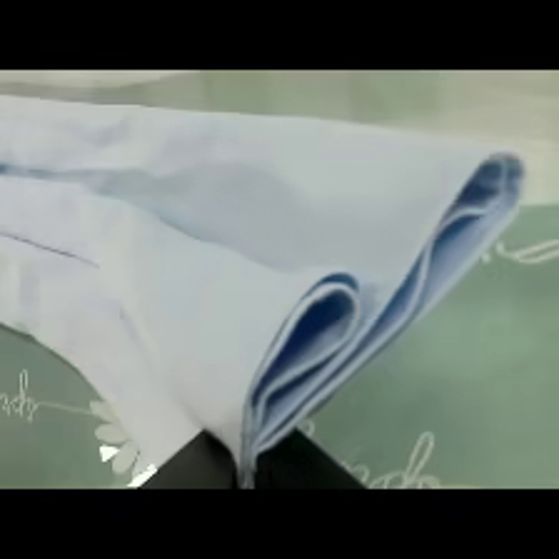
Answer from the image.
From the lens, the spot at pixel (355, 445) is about 295 millimetres away.
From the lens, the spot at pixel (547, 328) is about 229 millimetres away.
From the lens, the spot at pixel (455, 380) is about 258 millimetres away.
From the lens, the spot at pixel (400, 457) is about 285 millimetres away.
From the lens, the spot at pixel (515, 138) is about 216 millimetres away.
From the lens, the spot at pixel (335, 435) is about 300 millimetres away.
